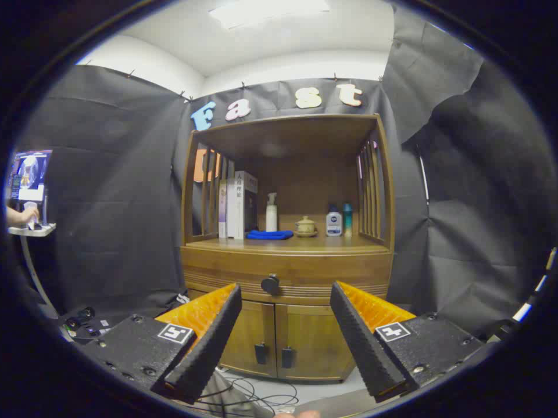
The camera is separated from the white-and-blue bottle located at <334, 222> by 69cm.
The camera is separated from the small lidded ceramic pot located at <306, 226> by 67cm.
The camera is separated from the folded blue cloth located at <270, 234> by 63cm.
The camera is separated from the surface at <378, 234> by 45cm.
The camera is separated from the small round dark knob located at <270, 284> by 36cm.
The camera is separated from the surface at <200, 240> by 55cm.
